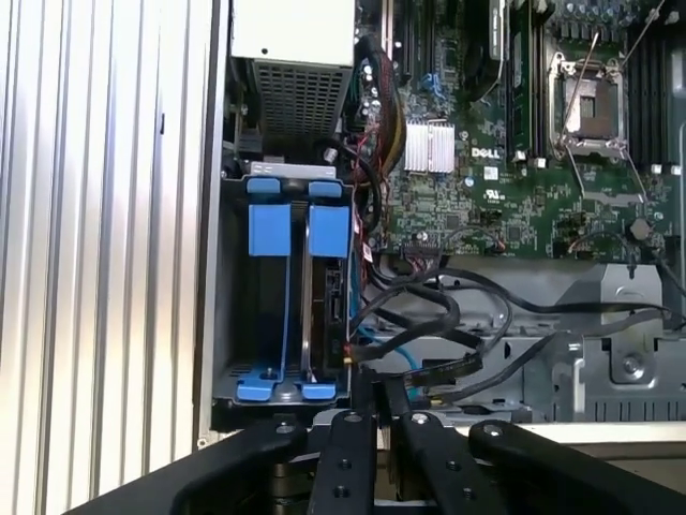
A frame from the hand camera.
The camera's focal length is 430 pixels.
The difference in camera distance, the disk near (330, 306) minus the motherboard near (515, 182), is -161 millimeters.
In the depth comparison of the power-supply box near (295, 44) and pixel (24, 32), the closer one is the power-supply box near (295, 44).
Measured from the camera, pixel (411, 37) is 376 millimeters away.
